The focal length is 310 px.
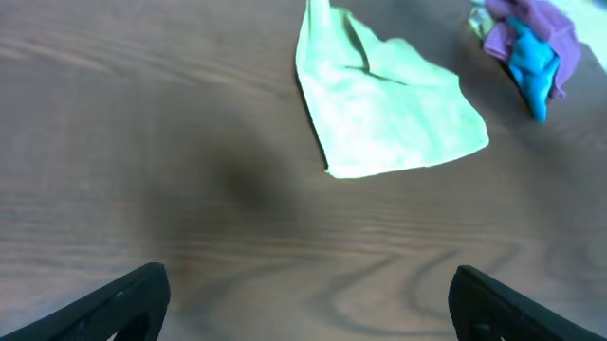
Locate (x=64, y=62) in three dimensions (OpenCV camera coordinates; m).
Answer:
(-0.213, -0.096, 0.268)

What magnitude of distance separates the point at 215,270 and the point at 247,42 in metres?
0.26

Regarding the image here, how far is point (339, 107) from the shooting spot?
0.37 metres

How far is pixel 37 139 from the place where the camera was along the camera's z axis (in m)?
0.24

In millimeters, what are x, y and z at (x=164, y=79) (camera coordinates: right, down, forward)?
(-138, -90, 299)

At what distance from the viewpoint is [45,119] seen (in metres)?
0.24

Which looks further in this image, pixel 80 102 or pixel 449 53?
pixel 449 53

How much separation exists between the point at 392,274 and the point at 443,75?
1.049 ft

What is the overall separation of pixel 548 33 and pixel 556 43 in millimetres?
30

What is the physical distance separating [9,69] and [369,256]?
35.4 cm

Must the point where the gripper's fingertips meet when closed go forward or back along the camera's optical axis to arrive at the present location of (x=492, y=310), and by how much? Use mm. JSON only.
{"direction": "back", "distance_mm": 22}

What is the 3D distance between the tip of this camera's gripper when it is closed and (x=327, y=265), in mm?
203

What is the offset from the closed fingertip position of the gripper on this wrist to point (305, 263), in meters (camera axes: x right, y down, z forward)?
(0.001, 0.051, 0.186)

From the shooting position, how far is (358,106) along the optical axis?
383mm

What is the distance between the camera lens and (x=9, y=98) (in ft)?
0.79

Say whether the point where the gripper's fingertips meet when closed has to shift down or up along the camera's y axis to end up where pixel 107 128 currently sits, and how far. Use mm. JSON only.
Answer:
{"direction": "up", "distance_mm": 70}

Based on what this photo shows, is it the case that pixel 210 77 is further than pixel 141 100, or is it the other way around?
pixel 210 77

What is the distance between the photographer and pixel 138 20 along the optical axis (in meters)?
0.31

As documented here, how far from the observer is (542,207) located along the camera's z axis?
0.46 m

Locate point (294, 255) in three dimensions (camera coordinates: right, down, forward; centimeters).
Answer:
(-1.1, 7.7, 28.1)

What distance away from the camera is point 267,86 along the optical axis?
346 millimetres

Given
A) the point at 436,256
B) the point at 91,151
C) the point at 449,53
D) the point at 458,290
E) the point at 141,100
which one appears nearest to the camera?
the point at 458,290

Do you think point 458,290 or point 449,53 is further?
point 449,53

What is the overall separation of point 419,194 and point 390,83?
157 mm

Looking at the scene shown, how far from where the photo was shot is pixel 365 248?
0.31 meters

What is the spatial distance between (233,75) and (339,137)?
135mm

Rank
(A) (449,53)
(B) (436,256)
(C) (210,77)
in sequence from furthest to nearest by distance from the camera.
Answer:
(A) (449,53) → (B) (436,256) → (C) (210,77)
